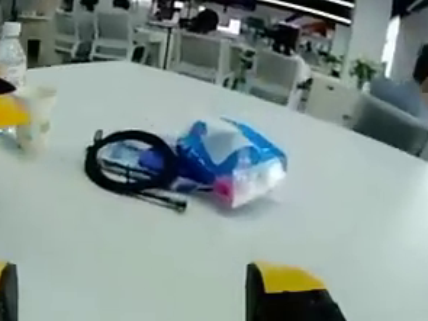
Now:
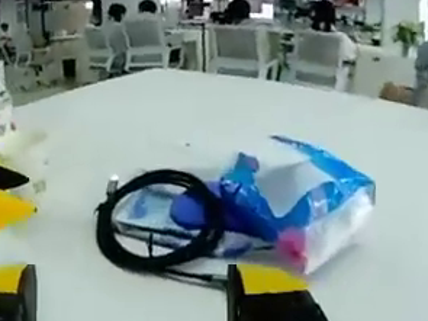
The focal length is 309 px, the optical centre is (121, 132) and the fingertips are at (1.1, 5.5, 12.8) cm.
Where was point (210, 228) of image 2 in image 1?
[167, 172]
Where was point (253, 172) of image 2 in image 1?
[201, 134]
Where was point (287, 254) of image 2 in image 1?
[220, 193]
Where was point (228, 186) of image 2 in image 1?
[183, 145]
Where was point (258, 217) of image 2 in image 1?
[202, 166]
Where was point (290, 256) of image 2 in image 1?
[222, 194]
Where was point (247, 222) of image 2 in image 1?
[194, 171]
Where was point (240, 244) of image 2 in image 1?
[188, 185]
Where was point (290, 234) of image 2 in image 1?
[223, 178]
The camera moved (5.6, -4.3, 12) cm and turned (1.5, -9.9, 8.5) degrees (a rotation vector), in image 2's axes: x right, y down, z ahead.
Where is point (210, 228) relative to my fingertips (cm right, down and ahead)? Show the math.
Same point in image 1: (167, 172)
Lens distortion: too large to triangulate
Depth ~ 27.5 cm
Right of the camera ~ 8.4 cm
Down from the camera ~ 9.1 cm
From the fingertips = (right, down, depth) - fingertips = (8.4, 9.1, 27.5) - (1.1, 5.5, 12.8) = (7.3, 3.6, 14.7) cm
Between the fingers? no
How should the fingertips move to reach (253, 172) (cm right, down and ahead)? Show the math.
Same point in image 1: (201, 134)
Lens distortion: too large to triangulate
Depth ~ 26.9 cm
Right of the camera ~ 12.3 cm
Down from the camera ~ 3.7 cm
From the fingertips = (right, down, depth) - fingertips = (12.3, 3.7, 26.9) - (1.1, 5.5, 12.8) = (11.2, -1.8, 14.1) cm
Between the fingers? no
